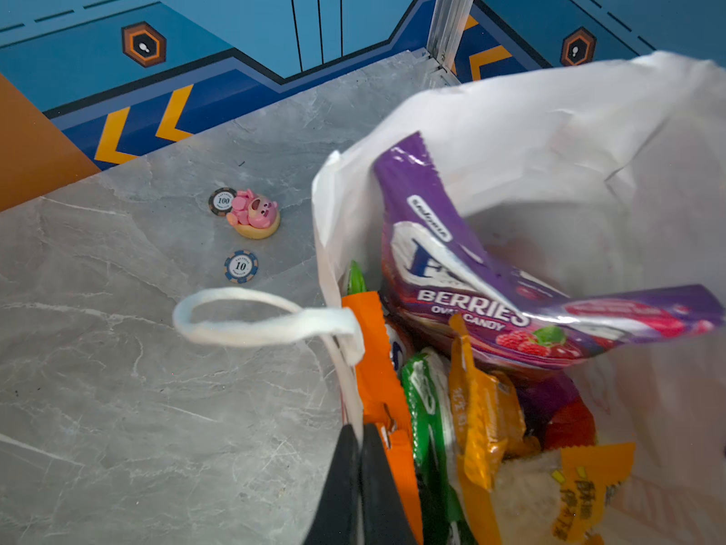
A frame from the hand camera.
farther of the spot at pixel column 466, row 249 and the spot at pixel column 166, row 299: The spot at pixel column 166, row 299
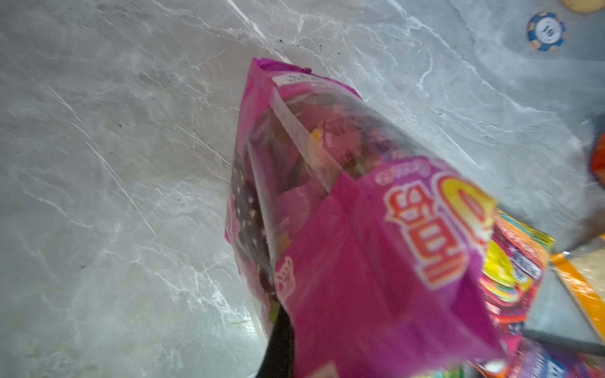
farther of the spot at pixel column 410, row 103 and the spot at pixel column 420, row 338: The spot at pixel column 410, row 103
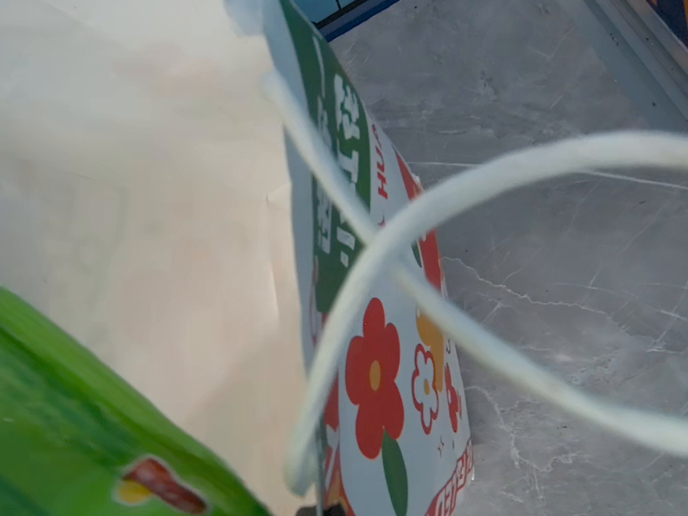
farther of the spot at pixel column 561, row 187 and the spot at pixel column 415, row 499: The spot at pixel column 561, row 187
